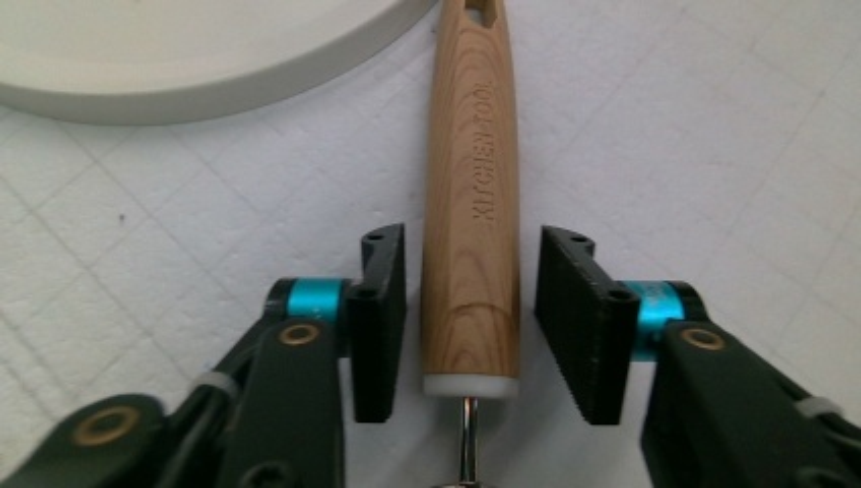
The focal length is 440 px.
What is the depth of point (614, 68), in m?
0.137
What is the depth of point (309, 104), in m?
0.130
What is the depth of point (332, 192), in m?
0.122
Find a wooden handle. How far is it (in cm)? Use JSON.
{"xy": [470, 267], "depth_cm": 8.3}
